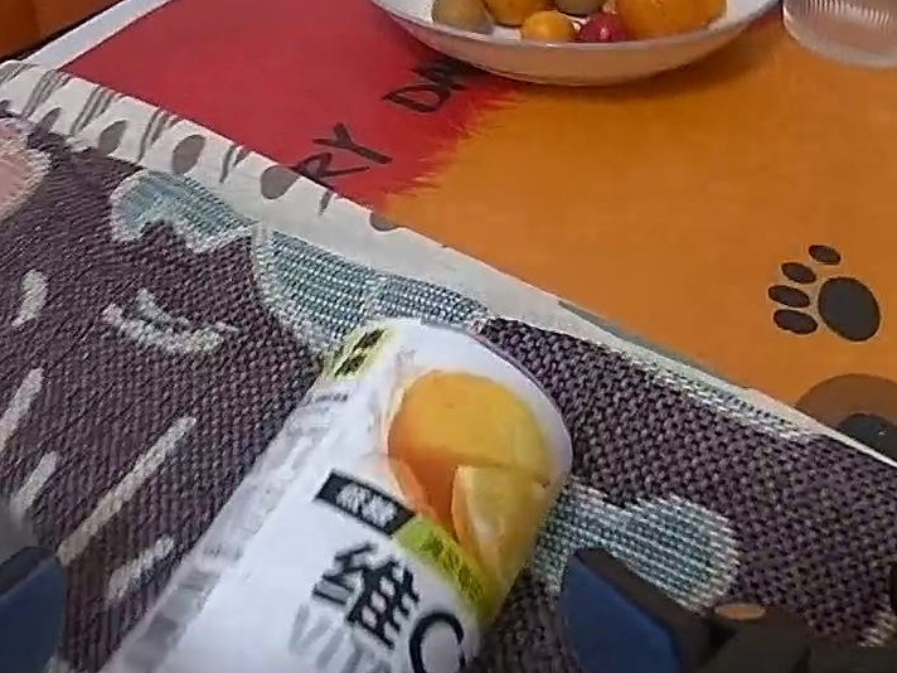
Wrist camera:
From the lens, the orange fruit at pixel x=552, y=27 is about 36.1 cm away.
